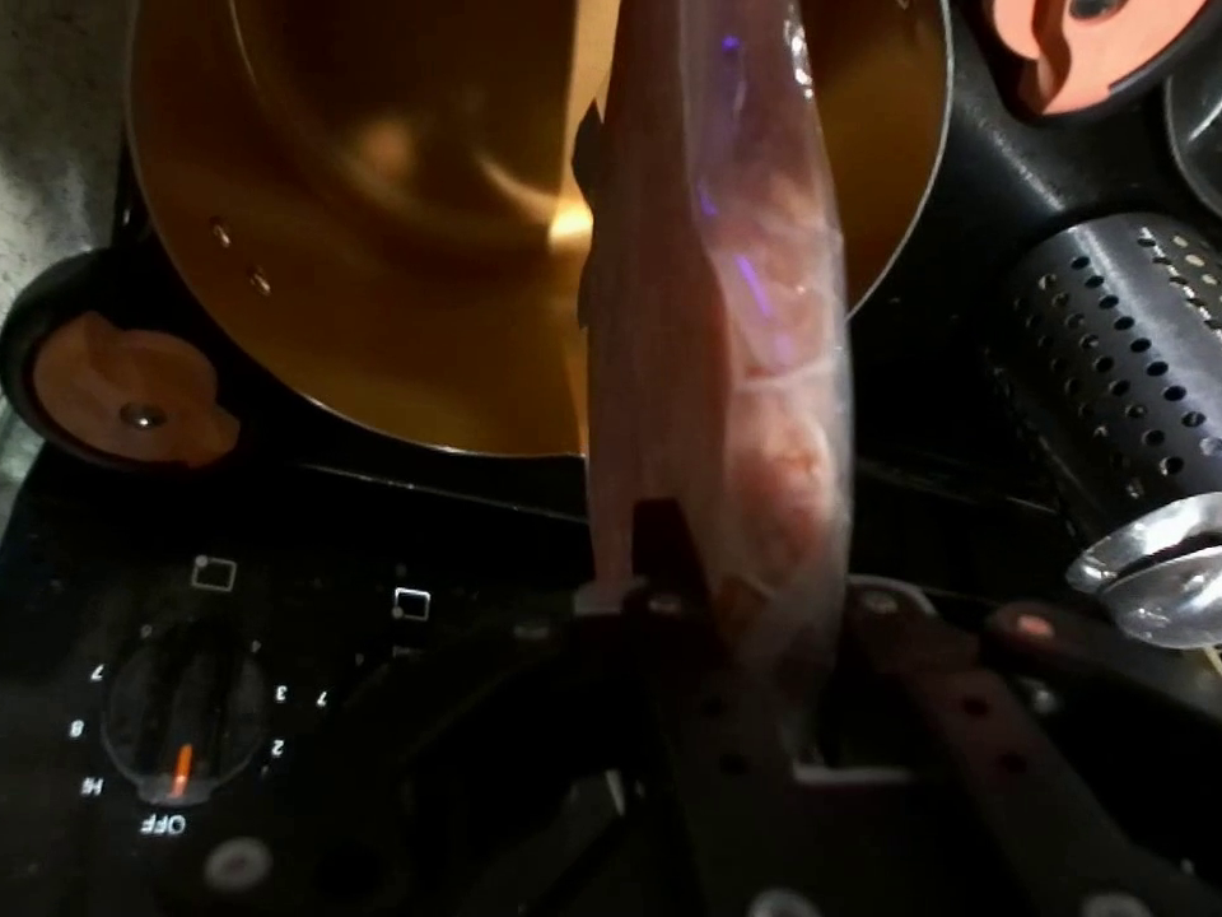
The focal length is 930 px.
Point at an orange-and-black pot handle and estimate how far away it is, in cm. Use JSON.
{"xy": [124, 390], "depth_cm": 27.4}
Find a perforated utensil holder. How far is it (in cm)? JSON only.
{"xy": [1175, 369], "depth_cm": 39.5}
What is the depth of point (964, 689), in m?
0.101
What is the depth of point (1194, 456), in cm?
37.1
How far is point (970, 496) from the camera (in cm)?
58.4
